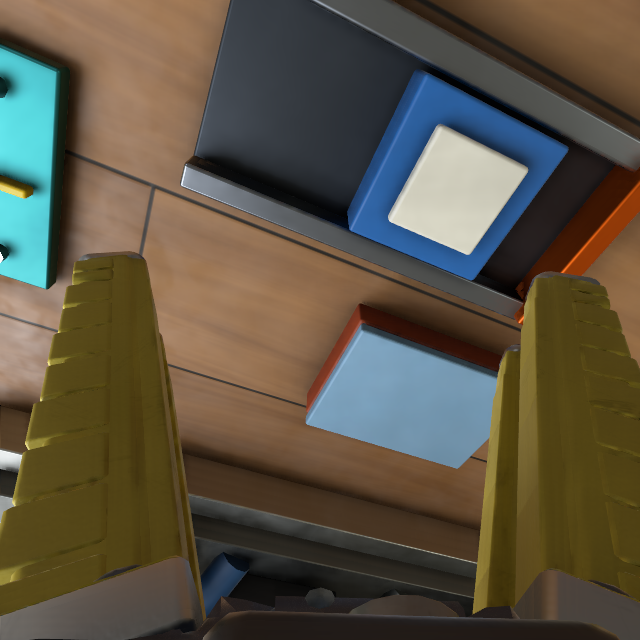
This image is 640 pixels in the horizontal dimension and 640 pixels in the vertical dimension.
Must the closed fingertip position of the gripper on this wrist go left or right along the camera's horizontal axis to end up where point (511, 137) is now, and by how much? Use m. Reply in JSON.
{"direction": "right", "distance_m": 0.084}

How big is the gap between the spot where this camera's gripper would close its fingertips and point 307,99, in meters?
0.130

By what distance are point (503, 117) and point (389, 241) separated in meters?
0.077

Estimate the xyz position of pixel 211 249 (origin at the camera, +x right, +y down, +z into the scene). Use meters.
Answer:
(-0.072, -0.047, 0.275)

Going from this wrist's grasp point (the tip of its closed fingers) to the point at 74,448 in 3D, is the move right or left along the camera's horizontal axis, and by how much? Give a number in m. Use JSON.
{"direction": "left", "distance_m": 0.047}

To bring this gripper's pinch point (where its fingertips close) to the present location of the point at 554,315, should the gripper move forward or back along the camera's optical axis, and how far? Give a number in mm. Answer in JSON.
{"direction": "back", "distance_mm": 34}

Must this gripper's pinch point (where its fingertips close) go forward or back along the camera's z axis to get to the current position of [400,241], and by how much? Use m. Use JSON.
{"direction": "forward", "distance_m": 0.080}

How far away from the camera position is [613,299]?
0.293m

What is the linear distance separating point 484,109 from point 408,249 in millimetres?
74

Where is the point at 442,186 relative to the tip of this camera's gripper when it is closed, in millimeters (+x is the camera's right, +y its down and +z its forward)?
(54, -63, 56)

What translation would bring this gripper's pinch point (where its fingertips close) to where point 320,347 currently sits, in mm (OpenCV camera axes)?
(-6, 23, 175)

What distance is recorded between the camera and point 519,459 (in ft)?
0.287

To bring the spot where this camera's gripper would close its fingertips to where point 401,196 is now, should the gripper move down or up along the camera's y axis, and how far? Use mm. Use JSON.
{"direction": "up", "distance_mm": 60}

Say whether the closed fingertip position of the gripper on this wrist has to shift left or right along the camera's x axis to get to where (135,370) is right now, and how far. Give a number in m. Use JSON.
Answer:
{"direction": "left", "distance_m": 0.045}

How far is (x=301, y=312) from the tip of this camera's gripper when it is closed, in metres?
0.157

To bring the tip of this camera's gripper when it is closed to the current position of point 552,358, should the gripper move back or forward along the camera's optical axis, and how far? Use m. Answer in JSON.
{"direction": "back", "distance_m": 0.049}

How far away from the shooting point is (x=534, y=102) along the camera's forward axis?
0.643 ft

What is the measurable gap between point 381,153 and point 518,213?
78 millimetres

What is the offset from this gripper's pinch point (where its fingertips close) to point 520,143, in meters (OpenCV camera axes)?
(0.089, -0.082, 0.050)

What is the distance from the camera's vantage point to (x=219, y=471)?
39.7 cm
